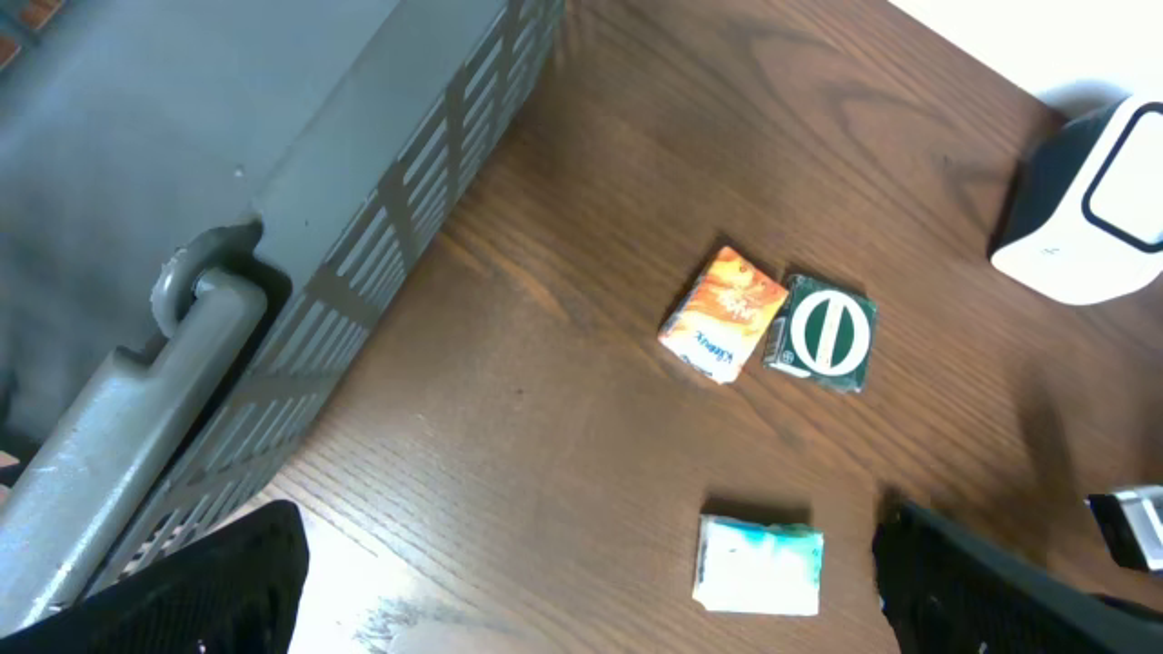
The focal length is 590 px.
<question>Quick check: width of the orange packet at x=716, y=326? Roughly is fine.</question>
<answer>About 5 cm.</answer>
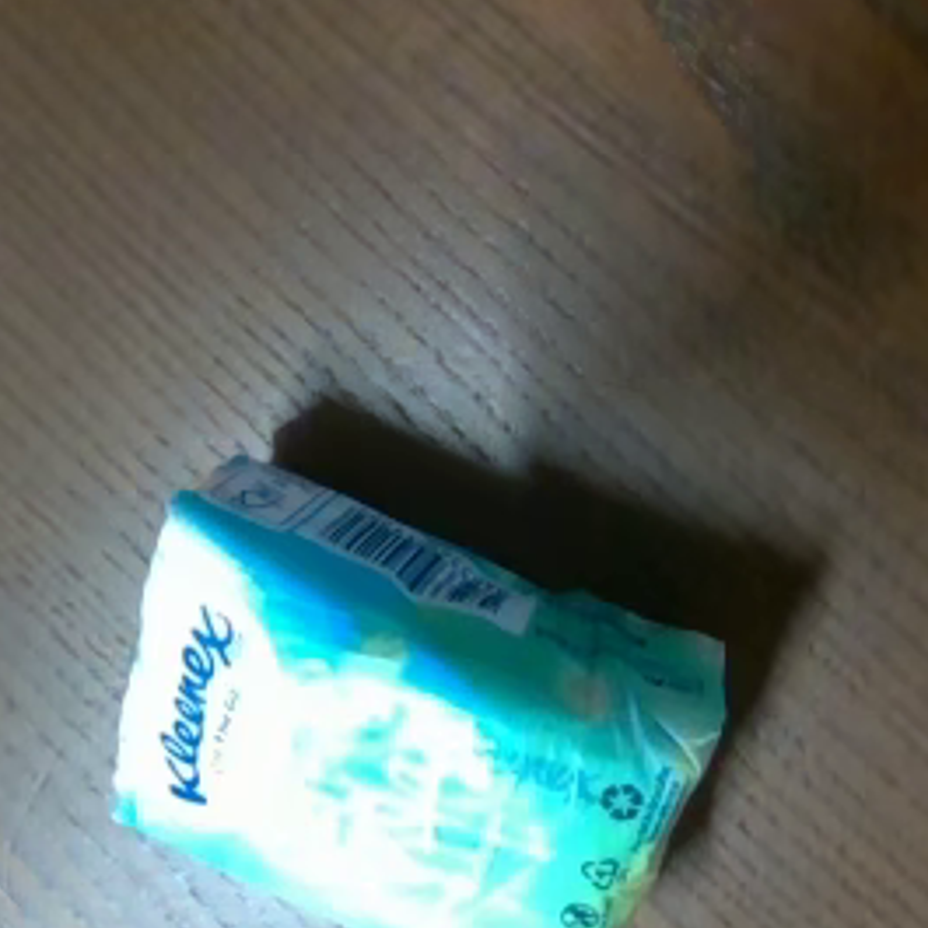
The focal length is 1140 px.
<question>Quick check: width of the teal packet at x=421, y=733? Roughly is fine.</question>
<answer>About 7 cm.</answer>
